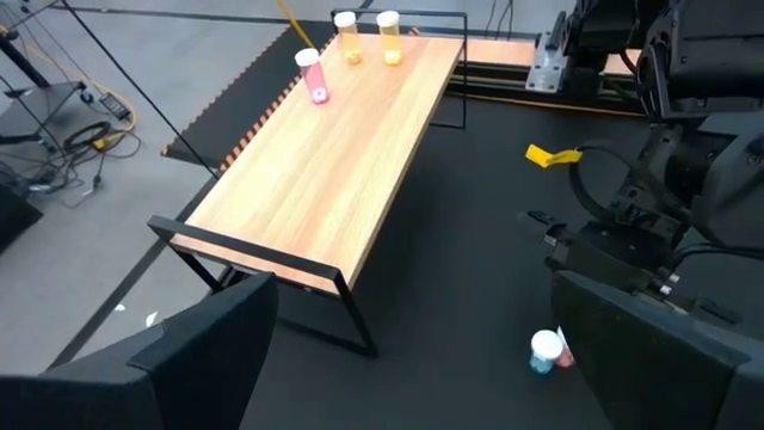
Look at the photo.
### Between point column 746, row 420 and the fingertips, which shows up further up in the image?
The fingertips

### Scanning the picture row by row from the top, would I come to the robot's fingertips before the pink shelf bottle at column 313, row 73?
No

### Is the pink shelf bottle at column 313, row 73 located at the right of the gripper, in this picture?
No

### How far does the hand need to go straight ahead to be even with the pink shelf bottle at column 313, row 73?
0.390 metres

